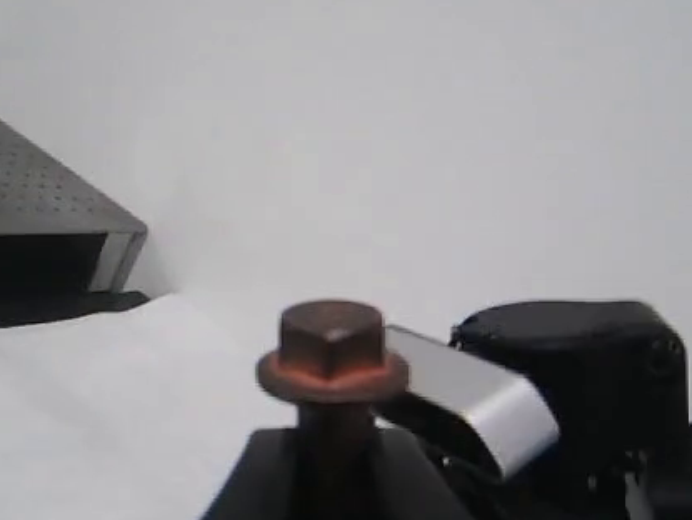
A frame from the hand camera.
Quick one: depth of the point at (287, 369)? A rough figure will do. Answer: 103 millimeters
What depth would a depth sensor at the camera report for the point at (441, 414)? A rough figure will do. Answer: 259 millimeters
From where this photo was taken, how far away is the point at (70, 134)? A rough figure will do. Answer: 946 millimeters
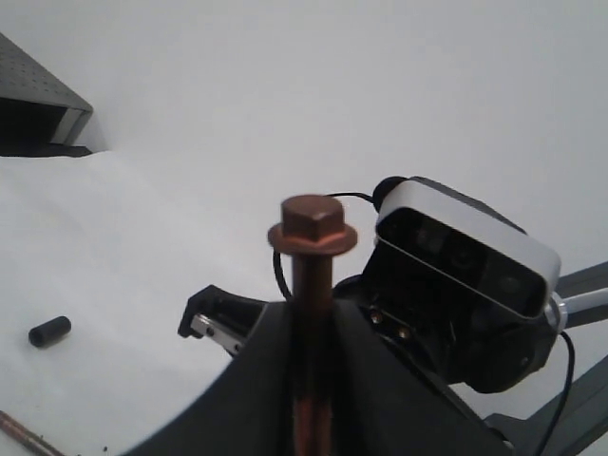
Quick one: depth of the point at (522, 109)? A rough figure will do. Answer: 714 millimeters
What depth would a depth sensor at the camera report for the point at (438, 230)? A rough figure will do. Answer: 195 millimeters
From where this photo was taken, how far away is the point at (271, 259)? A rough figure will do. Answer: 818 millimeters
